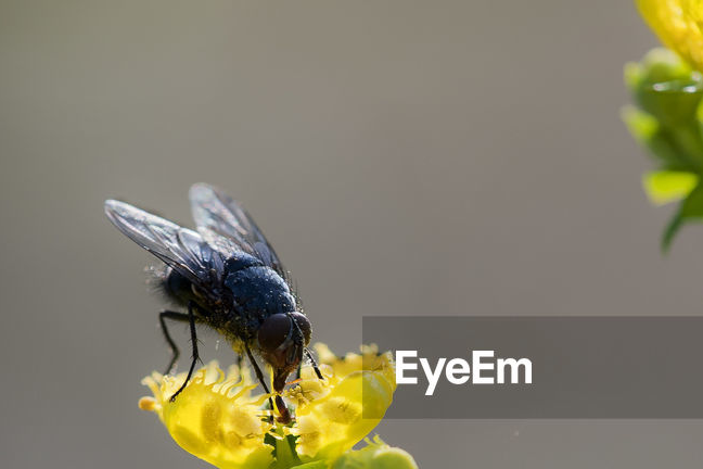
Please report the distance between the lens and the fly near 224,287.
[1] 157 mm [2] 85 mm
[2] 85 mm
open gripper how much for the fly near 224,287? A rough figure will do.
6 mm
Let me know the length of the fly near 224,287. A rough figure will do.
12 mm
